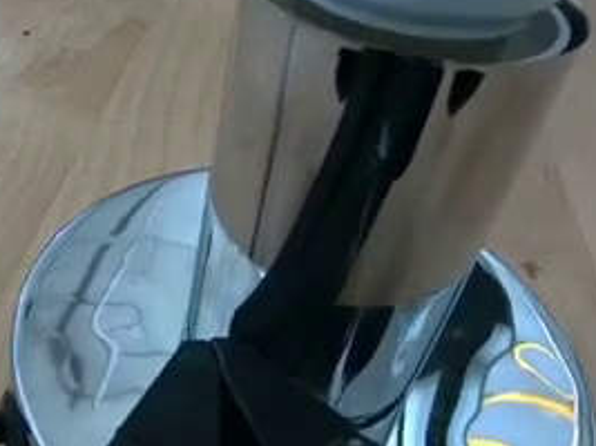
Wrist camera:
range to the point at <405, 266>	10.2 centimetres.
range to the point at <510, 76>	8.7 centimetres.
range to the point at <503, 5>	8.5 centimetres.
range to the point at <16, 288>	14.4 centimetres.
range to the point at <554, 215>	20.4 centimetres.
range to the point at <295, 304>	10.2 centimetres.
